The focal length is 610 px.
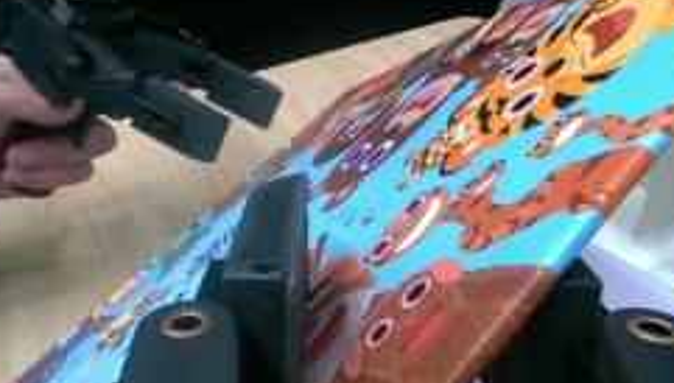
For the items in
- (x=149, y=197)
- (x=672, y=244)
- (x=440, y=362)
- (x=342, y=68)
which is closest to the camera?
(x=440, y=362)

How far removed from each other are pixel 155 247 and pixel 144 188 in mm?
72

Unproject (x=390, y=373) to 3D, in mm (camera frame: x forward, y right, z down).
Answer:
(76, 7, 23)

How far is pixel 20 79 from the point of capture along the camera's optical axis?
282 millimetres

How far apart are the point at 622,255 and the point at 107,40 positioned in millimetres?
311

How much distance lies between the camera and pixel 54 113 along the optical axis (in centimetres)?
28.6

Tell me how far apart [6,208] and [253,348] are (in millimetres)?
433

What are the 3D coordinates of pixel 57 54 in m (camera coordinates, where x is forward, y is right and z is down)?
(0.254, -0.118, -0.058)

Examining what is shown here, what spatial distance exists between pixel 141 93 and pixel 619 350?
9.09 inches

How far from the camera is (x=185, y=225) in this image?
413mm

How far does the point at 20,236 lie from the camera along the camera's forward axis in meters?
0.414

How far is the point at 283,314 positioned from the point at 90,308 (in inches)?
12.43

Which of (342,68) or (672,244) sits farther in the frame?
(342,68)

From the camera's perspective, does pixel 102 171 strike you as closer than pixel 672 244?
No

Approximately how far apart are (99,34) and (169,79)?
0.160 feet

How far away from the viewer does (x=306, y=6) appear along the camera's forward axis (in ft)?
2.960

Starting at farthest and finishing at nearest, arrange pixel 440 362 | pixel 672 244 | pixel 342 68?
1. pixel 342 68
2. pixel 672 244
3. pixel 440 362

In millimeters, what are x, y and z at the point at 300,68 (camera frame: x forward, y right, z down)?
(611, -37, -123)

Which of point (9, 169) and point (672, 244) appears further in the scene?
point (672, 244)

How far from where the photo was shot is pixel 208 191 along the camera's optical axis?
1.459 ft

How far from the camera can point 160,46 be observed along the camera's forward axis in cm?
32.4

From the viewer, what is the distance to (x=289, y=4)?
88.9 centimetres

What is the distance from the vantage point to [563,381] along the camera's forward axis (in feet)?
0.260
